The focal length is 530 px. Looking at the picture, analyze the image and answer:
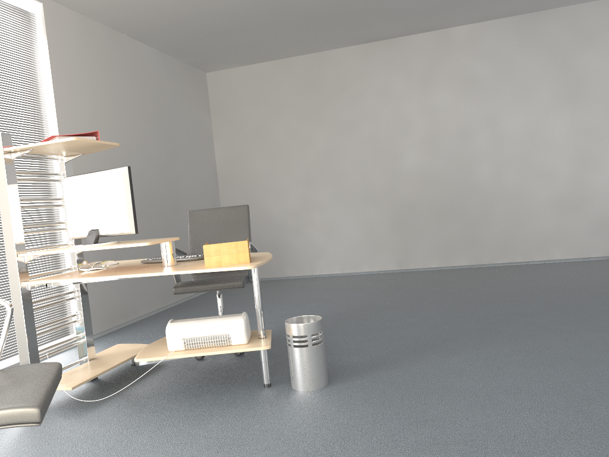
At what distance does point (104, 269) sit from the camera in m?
3.18

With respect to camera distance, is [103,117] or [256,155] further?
[256,155]

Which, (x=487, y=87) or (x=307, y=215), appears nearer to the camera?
(x=487, y=87)

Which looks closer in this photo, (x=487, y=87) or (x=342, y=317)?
(x=342, y=317)

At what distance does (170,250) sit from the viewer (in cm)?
297

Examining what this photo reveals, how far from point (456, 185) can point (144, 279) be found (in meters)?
3.91

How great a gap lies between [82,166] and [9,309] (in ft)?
10.6

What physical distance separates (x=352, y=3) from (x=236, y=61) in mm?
2173

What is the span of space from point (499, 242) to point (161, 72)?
181 inches

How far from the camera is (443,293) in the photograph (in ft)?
17.0

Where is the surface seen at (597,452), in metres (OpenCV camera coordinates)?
(1.06, 0.81, 1.91)

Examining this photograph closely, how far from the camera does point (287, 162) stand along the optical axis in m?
7.22

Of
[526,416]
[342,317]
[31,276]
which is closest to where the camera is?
[526,416]

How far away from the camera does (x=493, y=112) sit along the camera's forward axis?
6459 mm

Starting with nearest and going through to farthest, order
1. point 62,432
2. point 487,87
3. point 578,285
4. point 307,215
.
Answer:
point 62,432 → point 578,285 → point 487,87 → point 307,215

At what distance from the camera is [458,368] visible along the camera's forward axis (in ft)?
9.71

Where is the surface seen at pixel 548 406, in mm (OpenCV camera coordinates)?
(1081, 789, 2335)

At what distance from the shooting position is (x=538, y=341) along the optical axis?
3.29m

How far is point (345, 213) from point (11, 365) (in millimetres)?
4347

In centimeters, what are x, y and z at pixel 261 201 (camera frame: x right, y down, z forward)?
(-59, -38, 736)

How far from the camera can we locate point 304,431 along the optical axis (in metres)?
2.34

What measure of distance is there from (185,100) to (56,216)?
2800 mm

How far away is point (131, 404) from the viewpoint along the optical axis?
9.54 ft
